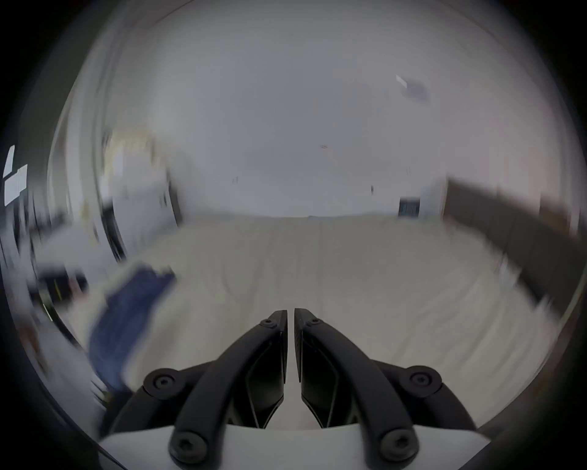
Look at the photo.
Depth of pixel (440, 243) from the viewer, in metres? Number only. 0.515
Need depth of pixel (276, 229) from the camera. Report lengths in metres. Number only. 1.016
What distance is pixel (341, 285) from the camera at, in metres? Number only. 0.487
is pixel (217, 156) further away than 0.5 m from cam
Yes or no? Yes.
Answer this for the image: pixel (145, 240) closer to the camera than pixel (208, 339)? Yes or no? No.
